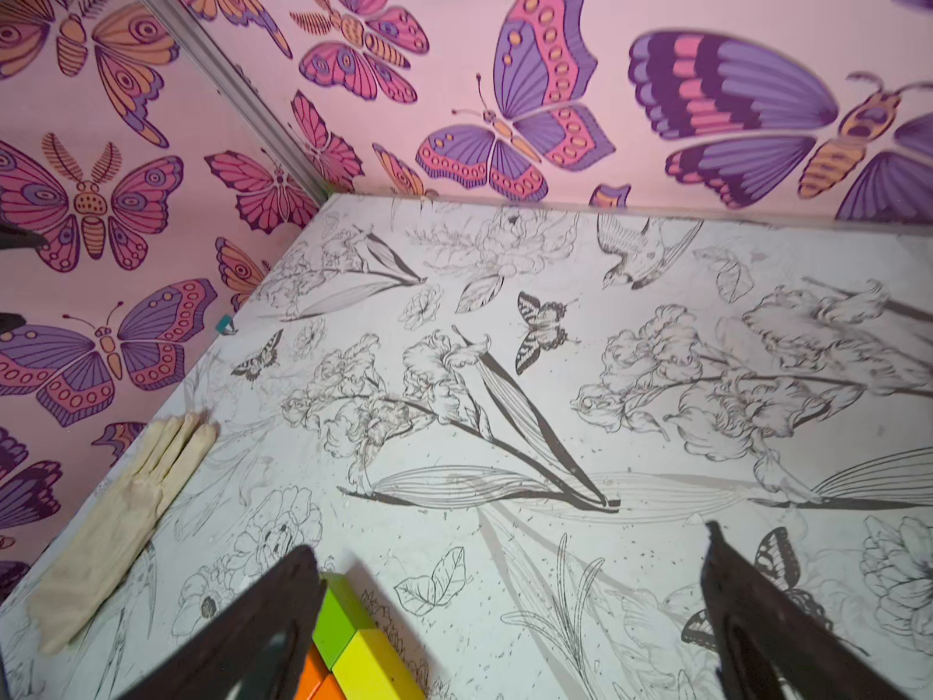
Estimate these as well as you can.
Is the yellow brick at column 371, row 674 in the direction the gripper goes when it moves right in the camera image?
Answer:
no
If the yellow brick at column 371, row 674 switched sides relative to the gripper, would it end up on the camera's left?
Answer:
no
